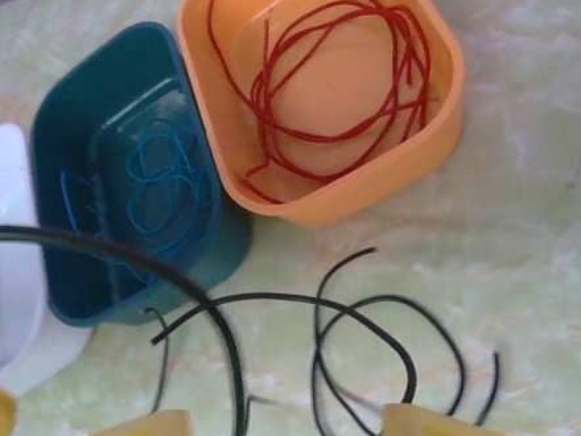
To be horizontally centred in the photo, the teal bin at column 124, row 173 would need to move right.
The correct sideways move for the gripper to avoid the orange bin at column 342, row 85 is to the left.
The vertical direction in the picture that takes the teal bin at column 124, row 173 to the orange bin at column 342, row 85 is up.
